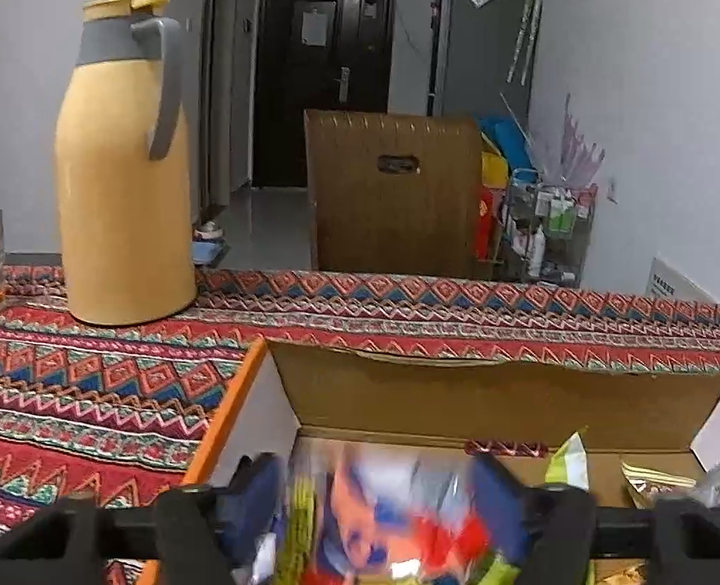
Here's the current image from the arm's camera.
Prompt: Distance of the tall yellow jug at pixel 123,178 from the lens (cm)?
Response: 42.7 centimeters

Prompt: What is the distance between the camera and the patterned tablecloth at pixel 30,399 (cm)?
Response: 34.5 centimeters

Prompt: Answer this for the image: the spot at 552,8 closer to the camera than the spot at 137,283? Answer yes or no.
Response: No

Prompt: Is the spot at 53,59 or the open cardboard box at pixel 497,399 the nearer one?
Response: The open cardboard box at pixel 497,399

